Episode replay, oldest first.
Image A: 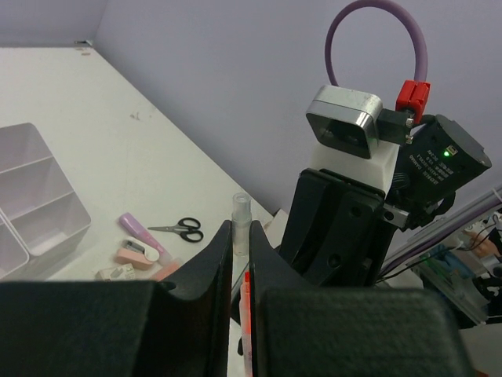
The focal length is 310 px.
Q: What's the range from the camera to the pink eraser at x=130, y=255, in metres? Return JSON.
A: {"answer_m": 0.493}
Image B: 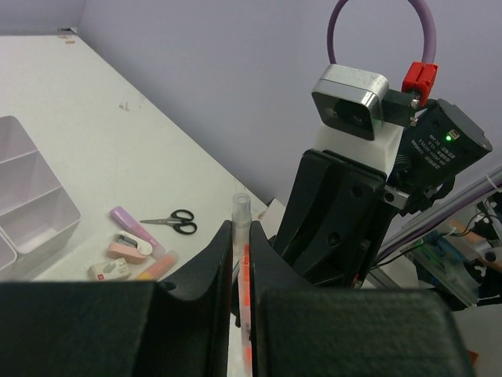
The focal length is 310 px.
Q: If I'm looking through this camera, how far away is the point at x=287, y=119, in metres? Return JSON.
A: {"answer_m": 0.762}
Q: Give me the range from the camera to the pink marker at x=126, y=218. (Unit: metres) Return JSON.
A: {"answer_m": 0.534}
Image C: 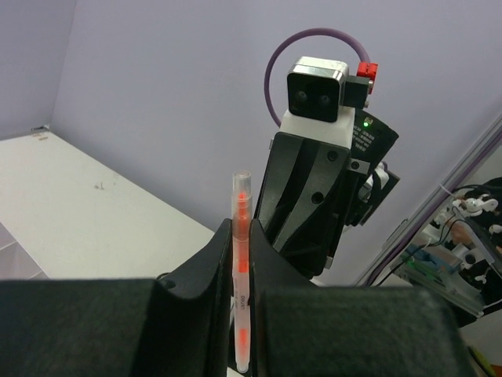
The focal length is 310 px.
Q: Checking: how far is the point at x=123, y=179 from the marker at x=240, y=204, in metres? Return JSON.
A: {"answer_m": 0.822}
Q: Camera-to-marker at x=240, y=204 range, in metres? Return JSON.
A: {"answer_m": 0.133}
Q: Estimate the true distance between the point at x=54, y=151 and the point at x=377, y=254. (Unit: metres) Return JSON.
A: {"answer_m": 0.910}
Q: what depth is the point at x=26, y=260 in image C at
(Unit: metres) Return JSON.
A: {"answer_m": 0.435}
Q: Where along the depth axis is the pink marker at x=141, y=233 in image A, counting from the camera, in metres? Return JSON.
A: {"answer_m": 0.541}
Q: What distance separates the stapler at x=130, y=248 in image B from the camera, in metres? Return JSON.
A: {"answer_m": 0.494}
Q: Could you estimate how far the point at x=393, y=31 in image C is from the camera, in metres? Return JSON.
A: {"answer_m": 0.635}
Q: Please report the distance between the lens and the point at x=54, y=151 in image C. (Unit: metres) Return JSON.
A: {"answer_m": 0.820}
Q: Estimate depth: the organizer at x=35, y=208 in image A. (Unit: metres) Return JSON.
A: {"answer_m": 0.380}
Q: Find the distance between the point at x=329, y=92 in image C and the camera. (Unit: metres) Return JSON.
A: {"answer_m": 0.222}
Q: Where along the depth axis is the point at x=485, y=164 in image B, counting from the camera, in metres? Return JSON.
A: {"answer_m": 0.644}
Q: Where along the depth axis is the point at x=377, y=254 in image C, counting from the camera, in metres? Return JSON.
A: {"answer_m": 0.809}
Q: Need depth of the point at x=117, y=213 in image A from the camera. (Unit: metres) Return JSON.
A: {"answer_m": 0.554}
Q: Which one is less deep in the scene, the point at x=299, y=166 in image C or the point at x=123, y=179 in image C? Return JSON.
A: {"answer": "point at x=299, y=166 in image C"}
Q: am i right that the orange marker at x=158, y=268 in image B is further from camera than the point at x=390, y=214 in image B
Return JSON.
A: {"answer": true}
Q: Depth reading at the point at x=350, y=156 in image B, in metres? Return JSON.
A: {"answer_m": 0.215}
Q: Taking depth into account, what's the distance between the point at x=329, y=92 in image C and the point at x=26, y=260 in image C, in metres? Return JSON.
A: {"answer_m": 0.471}
